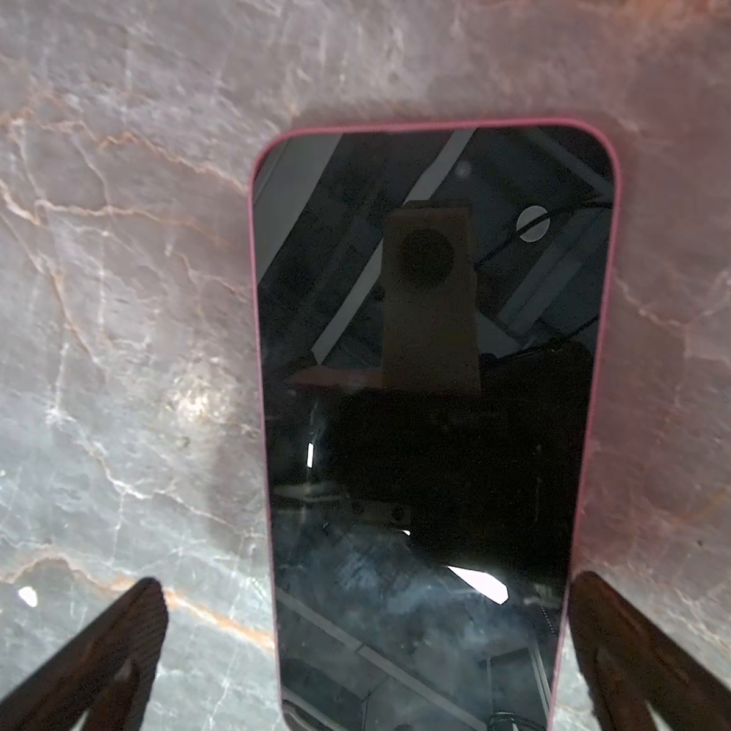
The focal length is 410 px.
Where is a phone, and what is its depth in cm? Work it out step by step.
Location: (487, 354)
Endpoints: (264, 424), (587, 424)
Size in pixels = 587 - 264 = 323 px
True size ≈ 7.3 cm
Distance = focal length · true size / size in pixels = 410 · 7.3 / 323 = 9.3 cm
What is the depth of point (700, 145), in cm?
8.0
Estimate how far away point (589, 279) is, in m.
0.083
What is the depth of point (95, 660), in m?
0.071
